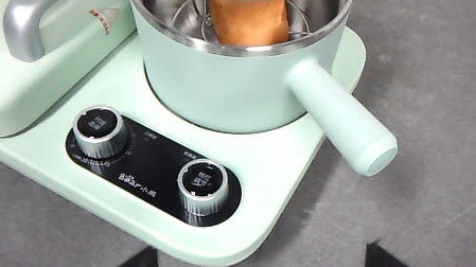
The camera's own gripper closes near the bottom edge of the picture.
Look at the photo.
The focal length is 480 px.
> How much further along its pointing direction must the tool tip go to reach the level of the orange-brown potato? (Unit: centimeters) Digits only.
22.3
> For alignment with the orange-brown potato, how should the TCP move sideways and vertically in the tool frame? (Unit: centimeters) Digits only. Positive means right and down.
[-1.1, -3.5]
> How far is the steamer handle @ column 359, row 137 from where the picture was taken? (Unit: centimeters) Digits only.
28.3
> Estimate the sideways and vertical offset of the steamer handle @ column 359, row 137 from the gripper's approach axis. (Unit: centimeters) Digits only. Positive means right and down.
[5.8, 2.5]
